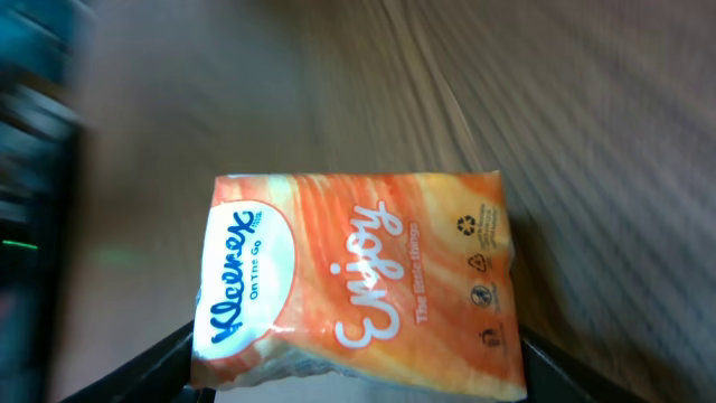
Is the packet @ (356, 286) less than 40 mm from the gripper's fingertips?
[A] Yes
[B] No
[A]

